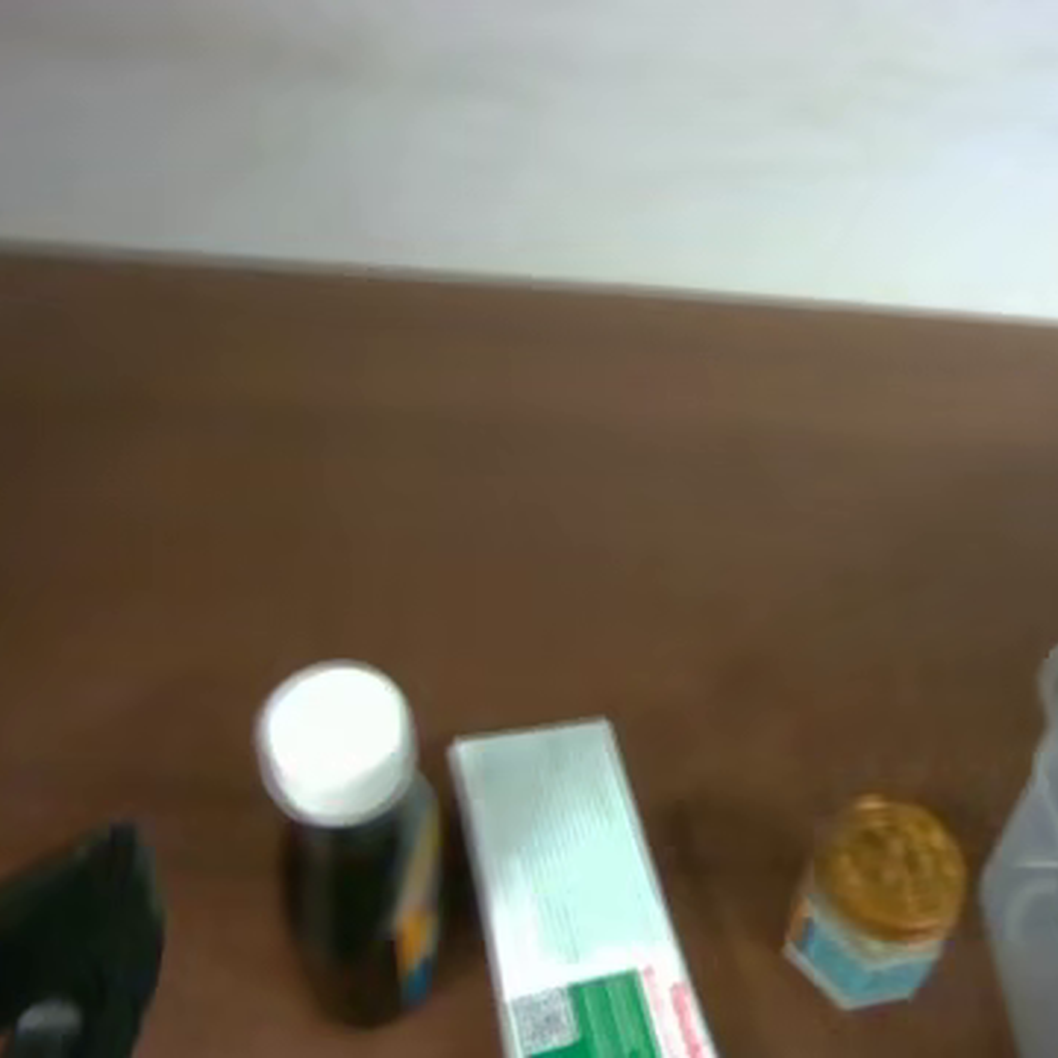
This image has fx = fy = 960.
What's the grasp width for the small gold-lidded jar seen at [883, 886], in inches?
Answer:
It measures about 1.5 inches.
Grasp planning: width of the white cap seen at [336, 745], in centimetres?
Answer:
About 3.3 centimetres.
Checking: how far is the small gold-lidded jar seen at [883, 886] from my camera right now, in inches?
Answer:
Close to 10.1 inches.
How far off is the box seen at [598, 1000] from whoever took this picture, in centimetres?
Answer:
24.7 centimetres or so.
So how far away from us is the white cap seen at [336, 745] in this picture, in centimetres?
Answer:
The camera is 20.8 centimetres from the white cap seen at [336, 745].
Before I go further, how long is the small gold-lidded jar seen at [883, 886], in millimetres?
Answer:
61 millimetres or so.
